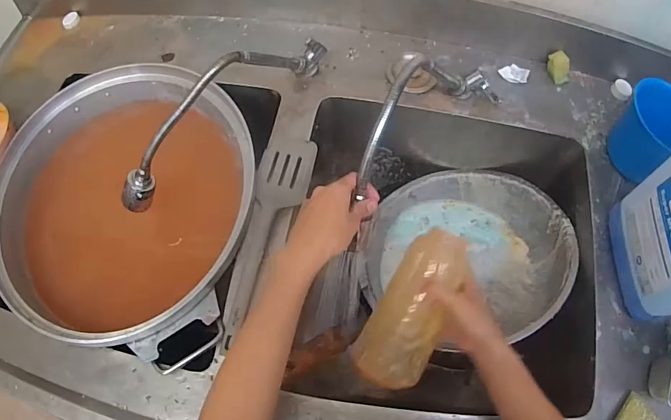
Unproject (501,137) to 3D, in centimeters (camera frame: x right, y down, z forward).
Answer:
(28.0, -12.4, 72.0)

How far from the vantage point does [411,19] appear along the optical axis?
2.473 ft

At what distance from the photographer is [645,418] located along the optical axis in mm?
462

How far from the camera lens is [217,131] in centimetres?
77.9

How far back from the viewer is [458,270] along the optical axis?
21.54 inches

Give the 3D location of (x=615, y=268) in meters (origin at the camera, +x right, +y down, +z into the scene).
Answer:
(0.409, 0.087, 0.566)

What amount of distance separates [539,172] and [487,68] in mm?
209

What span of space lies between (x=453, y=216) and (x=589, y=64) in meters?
0.406

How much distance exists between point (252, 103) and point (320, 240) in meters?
0.345

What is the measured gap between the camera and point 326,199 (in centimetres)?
49.0

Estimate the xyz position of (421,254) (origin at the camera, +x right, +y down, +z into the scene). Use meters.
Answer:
(0.107, 0.055, 0.554)

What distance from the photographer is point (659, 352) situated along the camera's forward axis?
51.9 centimetres

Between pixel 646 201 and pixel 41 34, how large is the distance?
1.156 meters

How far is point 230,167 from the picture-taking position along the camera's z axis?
801 millimetres

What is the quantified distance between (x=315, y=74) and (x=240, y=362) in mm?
504

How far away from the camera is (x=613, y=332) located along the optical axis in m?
0.539

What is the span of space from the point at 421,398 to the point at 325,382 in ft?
0.686

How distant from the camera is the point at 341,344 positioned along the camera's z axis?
0.618 metres
